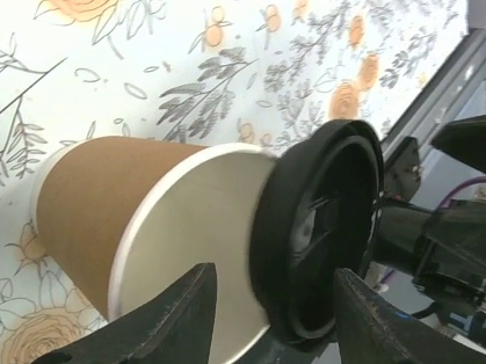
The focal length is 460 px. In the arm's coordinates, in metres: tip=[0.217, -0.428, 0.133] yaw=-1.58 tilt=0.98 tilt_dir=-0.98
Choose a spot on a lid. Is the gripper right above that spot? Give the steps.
Lid: pixel (339, 218)
Going straight down, the gripper lands at: (273, 277)
Error right in the image: about 0.061 m
Error up in the image: about -0.002 m
Image right, in the arm's axes = (cos(yaw), sin(yaw)) = (cos(-1.58), sin(-1.58)) = (-0.009, -1.000)
Image up, in the arm's axes = (-sin(yaw), cos(yaw)) = (1.000, -0.009)
Move = error right * image right + error up * image up = 0.061 * (-0.009, -1.000) + (-0.002) * (1.000, -0.009) = (-0.003, -0.061) m
Target = tip + move = (0.217, -0.428) + (-0.003, -0.061) = (0.214, -0.489) m
Length of the move = sqrt((-0.003)^2 + (-0.061)^2) = 0.061 m
Lined up (within 0.02 m)? 0.061 >= 0.02, so no
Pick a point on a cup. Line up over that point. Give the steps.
Cup: pixel (130, 211)
Going straight down, the gripper lands at: (273, 277)
Error right in the image: about -0.033 m
Error up in the image: about 0.026 m
Image right, in the arm's axes = (cos(yaw), sin(yaw)) = (cos(-1.58), sin(-1.58)) = (-0.009, -1.000)
Image up, in the arm's axes = (-sin(yaw), cos(yaw)) = (1.000, -0.009)
Move = error right * image right + error up * image up = -0.033 * (-0.009, -1.000) + 0.026 * (1.000, -0.009) = (0.026, 0.033) m
Target = tip + move = (0.217, -0.428) + (0.026, 0.033) = (0.243, -0.395) m
Length of the move = sqrt(0.026^2 + 0.033^2) = 0.042 m
Already lined up (within 0.02 m)? 0.042 >= 0.02, so no
